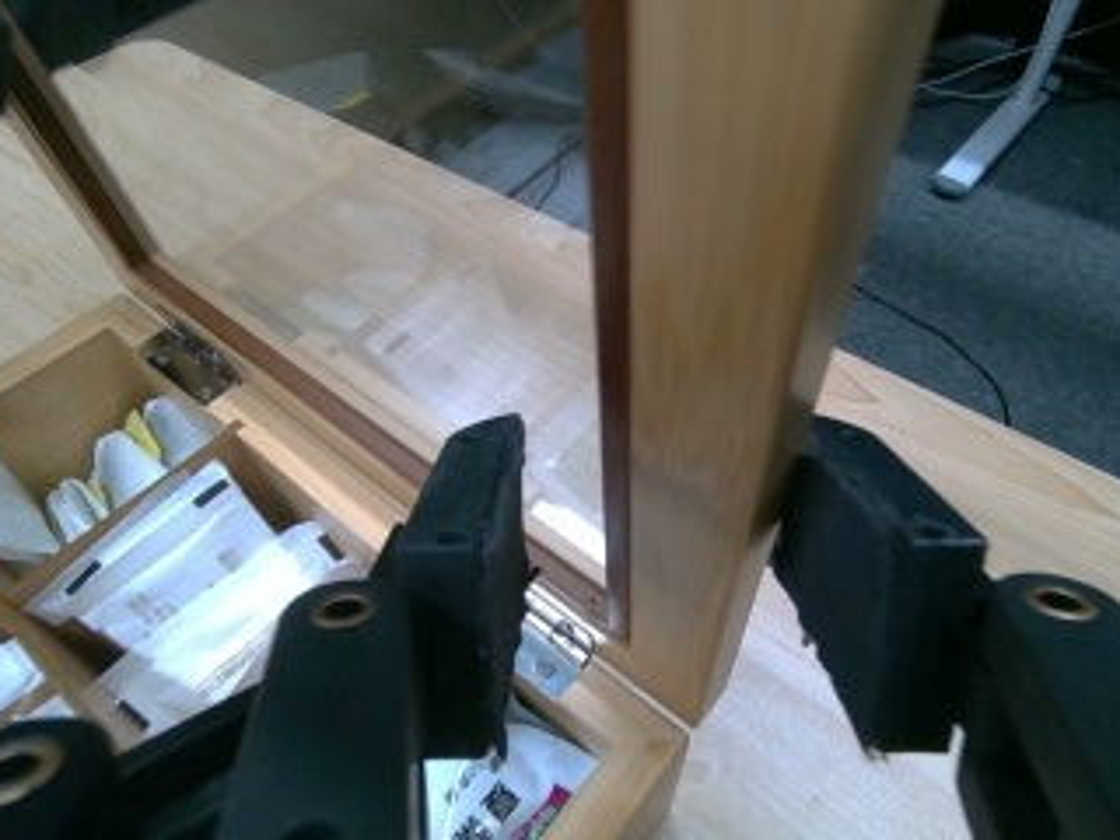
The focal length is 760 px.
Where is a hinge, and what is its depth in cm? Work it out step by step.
Position in the image: (558, 642)
Endpoints: (523, 673), (567, 614)
Size in pixels = sqrt((567 - 523)^2 + (673 - 614)^2) = 74 px
True size ≈ 1.7 cm
Depth = focal length * true size / size in pixels = 760 * 1.7 / 74 = 17.5 cm
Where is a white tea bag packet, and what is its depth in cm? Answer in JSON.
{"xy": [1, 512], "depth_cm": 21.6}
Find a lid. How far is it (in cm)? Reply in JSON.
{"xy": [729, 152], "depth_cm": 5.7}
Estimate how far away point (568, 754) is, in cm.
17.7
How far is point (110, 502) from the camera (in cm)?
24.1
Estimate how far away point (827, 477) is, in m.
0.083
